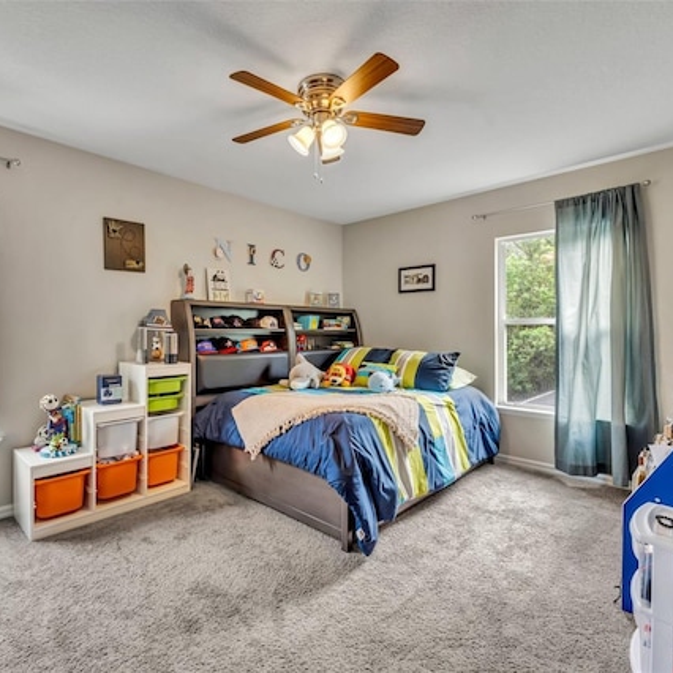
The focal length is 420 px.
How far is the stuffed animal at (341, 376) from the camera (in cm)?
378.5
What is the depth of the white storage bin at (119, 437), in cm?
282.0
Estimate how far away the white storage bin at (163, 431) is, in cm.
308.4
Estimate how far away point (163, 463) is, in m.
3.057
